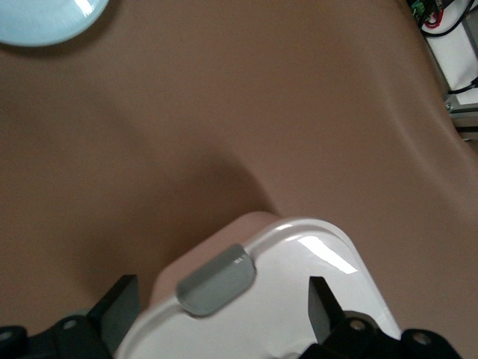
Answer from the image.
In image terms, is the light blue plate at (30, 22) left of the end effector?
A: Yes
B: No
A
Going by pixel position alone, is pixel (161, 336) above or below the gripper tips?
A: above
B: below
B
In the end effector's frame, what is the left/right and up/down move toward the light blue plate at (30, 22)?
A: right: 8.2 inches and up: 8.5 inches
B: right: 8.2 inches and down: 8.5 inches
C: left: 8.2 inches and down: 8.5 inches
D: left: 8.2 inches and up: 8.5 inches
D
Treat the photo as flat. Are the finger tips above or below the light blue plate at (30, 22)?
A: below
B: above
A
